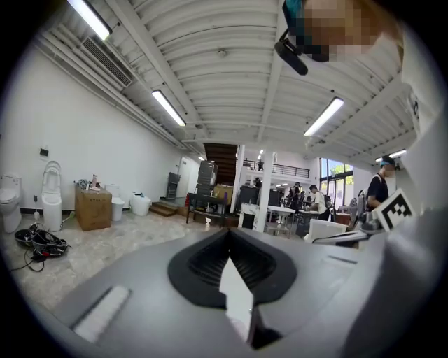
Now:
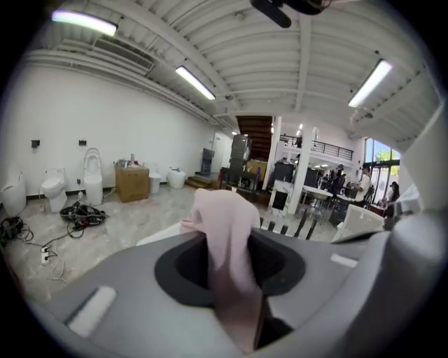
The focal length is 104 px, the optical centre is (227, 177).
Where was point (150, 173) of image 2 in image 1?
[113, 198]
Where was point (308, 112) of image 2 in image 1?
[269, 142]
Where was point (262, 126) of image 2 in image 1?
[227, 153]
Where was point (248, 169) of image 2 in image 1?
[215, 194]
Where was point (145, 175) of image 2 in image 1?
[107, 201]
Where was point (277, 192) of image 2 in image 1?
[245, 214]
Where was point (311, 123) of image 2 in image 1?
[272, 150]
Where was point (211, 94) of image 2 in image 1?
[182, 121]
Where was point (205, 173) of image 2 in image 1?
[170, 198]
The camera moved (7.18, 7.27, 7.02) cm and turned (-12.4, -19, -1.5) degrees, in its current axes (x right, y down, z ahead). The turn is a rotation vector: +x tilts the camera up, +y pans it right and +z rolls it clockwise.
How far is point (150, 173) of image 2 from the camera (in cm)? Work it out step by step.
Same point in image 1: (113, 198)
Lens distortion: too large to triangulate
Depth by eye ≈ 232.3 cm
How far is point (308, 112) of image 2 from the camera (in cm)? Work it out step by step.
Same point in image 1: (269, 142)
Lens distortion: too large to triangulate
Depth by eye ≈ 209.4 cm
